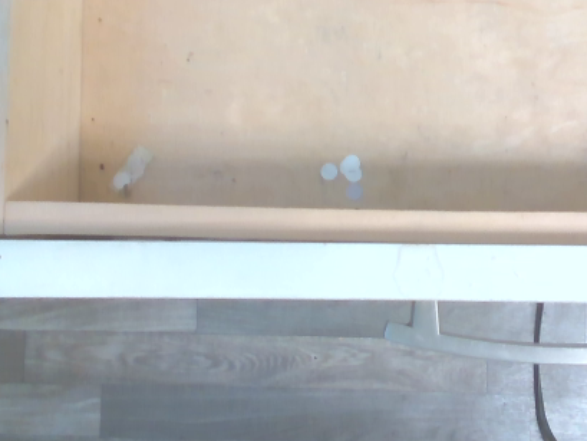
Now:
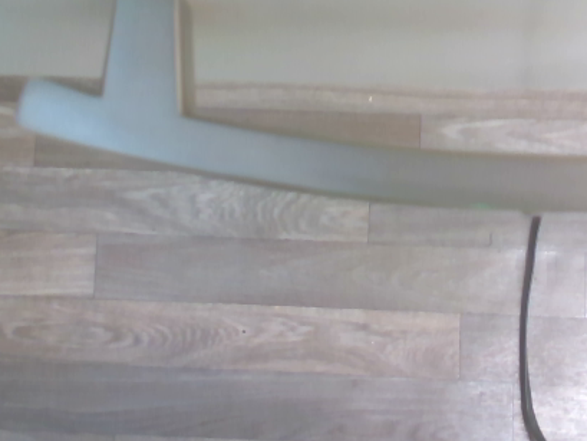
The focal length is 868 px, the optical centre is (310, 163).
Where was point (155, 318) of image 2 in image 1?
[245, 348]
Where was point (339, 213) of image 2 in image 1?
hidden
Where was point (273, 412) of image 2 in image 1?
[340, 421]
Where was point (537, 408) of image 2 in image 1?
[548, 415]
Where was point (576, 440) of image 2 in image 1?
[579, 439]
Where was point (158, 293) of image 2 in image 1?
[247, 328]
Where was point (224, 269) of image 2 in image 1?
[298, 308]
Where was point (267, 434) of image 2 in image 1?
[336, 438]
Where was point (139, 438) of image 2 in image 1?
out of view
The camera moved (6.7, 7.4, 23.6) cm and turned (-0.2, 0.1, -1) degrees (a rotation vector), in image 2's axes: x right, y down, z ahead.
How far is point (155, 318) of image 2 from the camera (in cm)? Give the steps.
Same point in image 1: (245, 348)
Lens distortion: small
Without the rotation = (245, 348) rotated by (0.2, -0.1, 1) degrees = (240, 344)
Parallax in x = 240 - 155 = 85 px
Pixels from centre = 240 - 310 = -70 px
Depth = (focal length * move right - pixels from centre * move ahead) / parallax = (868 * 6.7 - (-70) * 23.6) / 85 = (5815.6 - (-1652)) / 85 = 7467.6 / 85 = 87.9 cm
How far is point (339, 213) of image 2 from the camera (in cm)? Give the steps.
Same point in image 1: hidden, so can't triangulate
Depth: about 88.6 cm
